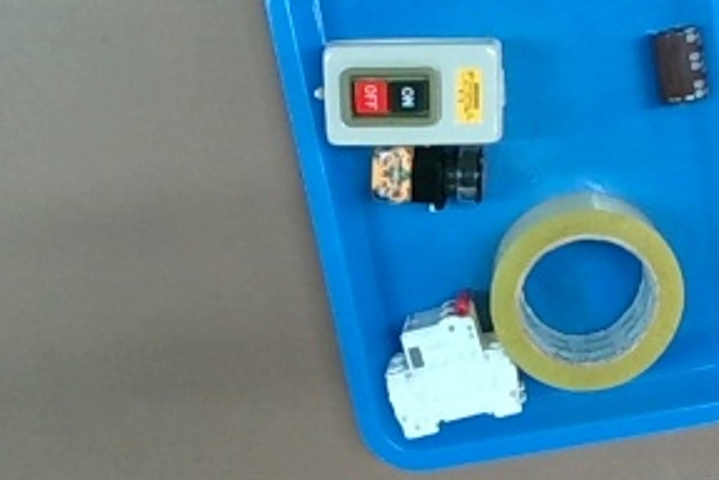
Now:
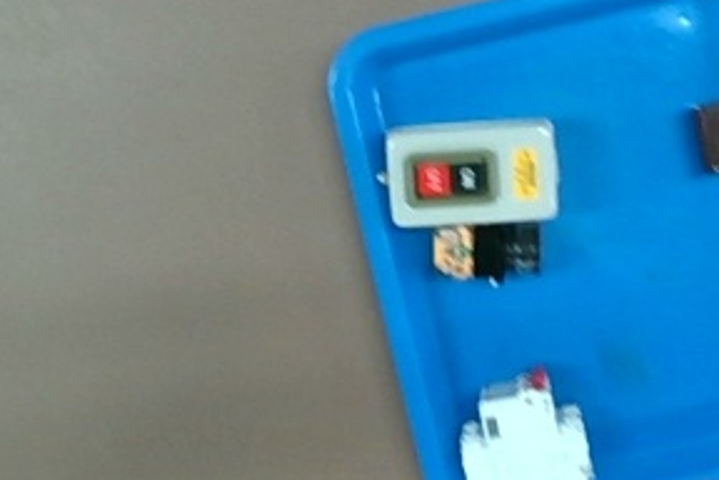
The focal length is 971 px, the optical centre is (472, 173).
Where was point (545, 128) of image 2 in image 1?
[493, 48]
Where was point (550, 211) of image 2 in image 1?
[494, 135]
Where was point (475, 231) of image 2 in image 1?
[415, 153]
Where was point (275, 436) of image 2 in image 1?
[202, 357]
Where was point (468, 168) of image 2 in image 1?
[408, 87]
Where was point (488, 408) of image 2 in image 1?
[411, 338]
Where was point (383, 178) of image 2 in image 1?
[319, 94]
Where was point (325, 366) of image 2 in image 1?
[255, 287]
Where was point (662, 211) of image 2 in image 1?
[614, 141]
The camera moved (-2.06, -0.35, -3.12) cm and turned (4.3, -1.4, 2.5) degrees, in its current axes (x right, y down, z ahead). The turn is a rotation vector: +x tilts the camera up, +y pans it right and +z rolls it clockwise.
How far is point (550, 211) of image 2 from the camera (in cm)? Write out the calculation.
Match in image 1: (494, 135)
Lens distortion: small
Corrected for the turn = (494, 135) rotated by (-4.3, 1.4, -2.5) degrees = (518, 206)
Disparity in x = 518 - 550 = -32 px
Pixels from centre = 518 - 472 = 46 px
Depth = (focal length × move right - pixels from centre × move ahead) / disparity = (971 × (-2.06) - 46 × (-3.12)) / (-32) = (-2000.26 - (-143.52)) / (-32) = -1856.74 / (-32) = 58.0 cm
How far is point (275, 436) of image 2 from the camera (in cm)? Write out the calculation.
Match in image 1: (202, 357)
Lens distortion: small
Corrected for the turn = (202, 357) rotated by (-4.3, 1.4, -2.5) degrees = (233, 444)
Disparity in x = 233 - 275 = -42 px
Pixels from centre = 233 - 472 = -239 px
Depth = (focal length × move right - pixels from centre × move ahead) / disparity = (971 × (-2.06) - (-239) × (-3.12)) / (-42) = (-2000.26 - 745.68) / (-42) = -2745.94 / (-42) = 65.4 cm
